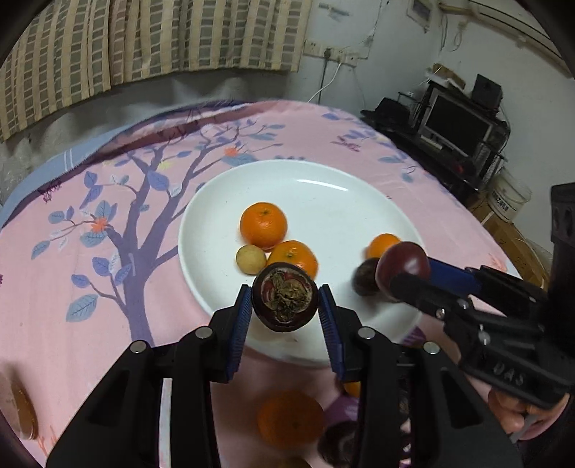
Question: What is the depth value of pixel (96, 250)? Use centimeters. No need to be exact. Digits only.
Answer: 18

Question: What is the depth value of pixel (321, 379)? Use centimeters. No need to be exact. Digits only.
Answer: 14

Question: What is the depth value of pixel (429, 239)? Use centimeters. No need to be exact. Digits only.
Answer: 28

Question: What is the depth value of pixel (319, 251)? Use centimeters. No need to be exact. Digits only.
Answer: 23

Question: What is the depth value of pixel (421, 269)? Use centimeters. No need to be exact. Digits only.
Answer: 12

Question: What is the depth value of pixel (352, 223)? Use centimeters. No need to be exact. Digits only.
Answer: 27

